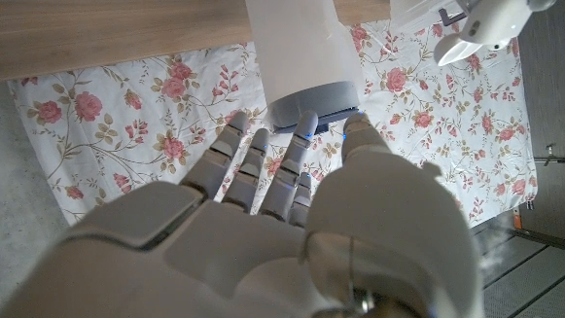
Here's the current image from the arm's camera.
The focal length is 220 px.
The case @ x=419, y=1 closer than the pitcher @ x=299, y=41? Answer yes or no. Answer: no
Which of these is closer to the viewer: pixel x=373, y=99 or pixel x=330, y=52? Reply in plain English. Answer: Looking at pixel x=373, y=99 and pixel x=330, y=52, what sits nearer the lens is pixel x=330, y=52.
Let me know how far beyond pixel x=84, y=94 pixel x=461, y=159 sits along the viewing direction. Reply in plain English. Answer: The depth of pixel x=461, y=159 exceeds that of pixel x=84, y=94 by 307mm.
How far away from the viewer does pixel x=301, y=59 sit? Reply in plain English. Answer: The range from the camera to pixel x=301, y=59 is 322mm.
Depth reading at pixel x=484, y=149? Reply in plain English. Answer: From the lens, pixel x=484, y=149 is about 894mm away.
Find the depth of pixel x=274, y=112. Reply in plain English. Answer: Seen from the camera, pixel x=274, y=112 lies at a depth of 358mm.
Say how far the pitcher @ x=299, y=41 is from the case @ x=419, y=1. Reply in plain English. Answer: The distance of the pitcher @ x=299, y=41 from the case @ x=419, y=1 is about 397mm.
